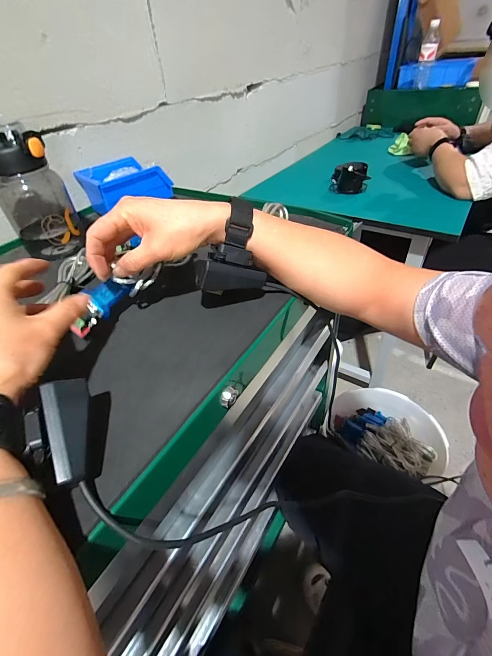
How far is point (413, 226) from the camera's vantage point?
0.759m

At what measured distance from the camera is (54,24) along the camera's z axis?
0.488 meters

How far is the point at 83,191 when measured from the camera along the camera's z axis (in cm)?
59.8

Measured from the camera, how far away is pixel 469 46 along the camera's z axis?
1.725 meters

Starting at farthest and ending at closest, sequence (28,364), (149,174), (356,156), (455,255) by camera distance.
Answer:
(356,156)
(455,255)
(149,174)
(28,364)

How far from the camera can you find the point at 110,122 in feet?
1.982

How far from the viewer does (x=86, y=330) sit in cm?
33.1

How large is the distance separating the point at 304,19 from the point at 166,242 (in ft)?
3.669

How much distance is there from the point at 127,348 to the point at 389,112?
172.7 centimetres

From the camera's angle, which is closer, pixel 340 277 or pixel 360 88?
pixel 340 277

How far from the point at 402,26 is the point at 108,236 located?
190.4cm

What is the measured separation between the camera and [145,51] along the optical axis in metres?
0.621

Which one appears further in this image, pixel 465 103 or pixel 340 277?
pixel 465 103

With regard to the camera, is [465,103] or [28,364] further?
[465,103]

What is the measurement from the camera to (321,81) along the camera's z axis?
1176 millimetres

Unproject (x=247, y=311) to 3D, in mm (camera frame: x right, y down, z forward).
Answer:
(1, -18, 353)

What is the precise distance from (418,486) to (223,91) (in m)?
0.972

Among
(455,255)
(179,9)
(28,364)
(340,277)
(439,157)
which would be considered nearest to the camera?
(28,364)

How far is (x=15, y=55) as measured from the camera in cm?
46.5

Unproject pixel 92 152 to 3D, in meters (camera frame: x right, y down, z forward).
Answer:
(-0.286, -0.326, 0.592)

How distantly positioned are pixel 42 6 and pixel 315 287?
1.917 ft

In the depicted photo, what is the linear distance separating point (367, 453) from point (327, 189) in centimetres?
75.8

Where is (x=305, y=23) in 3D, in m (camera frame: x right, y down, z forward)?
(0.184, -0.939, 0.982)
